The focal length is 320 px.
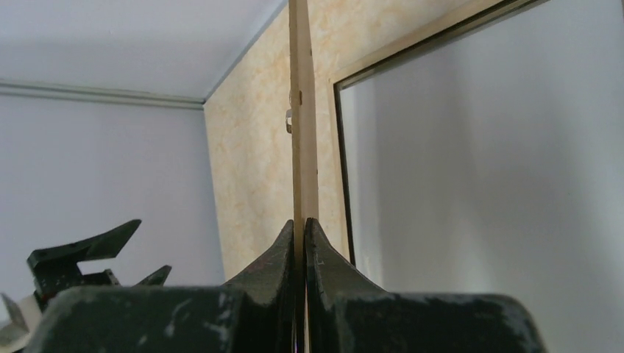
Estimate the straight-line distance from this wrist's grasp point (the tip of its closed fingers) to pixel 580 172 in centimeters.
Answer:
25.0

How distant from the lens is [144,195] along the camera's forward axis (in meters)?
0.856

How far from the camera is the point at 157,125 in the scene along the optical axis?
2.996ft

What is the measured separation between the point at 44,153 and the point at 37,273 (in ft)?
1.674

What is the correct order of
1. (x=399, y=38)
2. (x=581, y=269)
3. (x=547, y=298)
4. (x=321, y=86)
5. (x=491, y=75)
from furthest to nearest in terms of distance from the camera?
(x=321, y=86) → (x=399, y=38) → (x=491, y=75) → (x=547, y=298) → (x=581, y=269)

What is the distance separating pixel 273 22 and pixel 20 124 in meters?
0.640

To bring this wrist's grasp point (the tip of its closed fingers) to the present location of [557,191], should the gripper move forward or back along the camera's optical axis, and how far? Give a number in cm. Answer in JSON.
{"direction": "forward", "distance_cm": 12.1}

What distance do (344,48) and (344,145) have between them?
0.472ft

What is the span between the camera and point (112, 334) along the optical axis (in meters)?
0.030

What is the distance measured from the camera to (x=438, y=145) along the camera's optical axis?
0.357m

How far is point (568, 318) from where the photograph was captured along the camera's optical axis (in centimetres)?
26.8

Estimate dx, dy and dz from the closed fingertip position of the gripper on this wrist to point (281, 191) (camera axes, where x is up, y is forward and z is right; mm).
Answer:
(-5, 477, -57)

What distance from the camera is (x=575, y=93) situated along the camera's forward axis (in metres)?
0.257

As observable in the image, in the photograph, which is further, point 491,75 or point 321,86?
point 321,86

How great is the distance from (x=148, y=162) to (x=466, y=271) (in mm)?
835

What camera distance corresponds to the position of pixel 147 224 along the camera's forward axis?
2.774ft

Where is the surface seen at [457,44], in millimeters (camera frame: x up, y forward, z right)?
(142, 333, 153)

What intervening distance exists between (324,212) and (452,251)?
22.3 centimetres

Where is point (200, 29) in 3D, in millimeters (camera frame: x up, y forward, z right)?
(310, 656, -232)

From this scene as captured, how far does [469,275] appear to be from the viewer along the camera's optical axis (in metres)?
0.335

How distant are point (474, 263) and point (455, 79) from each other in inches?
7.67

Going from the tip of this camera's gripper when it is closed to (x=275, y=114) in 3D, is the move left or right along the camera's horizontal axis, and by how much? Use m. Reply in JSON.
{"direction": "left", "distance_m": 0.068}

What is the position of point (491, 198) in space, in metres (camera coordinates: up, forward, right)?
(-0.020, 0.313, 0.178)

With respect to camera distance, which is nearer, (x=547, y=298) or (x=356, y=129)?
(x=547, y=298)

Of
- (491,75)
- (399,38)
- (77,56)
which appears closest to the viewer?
(491,75)

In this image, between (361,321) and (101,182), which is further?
(101,182)

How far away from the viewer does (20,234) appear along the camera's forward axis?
695 mm
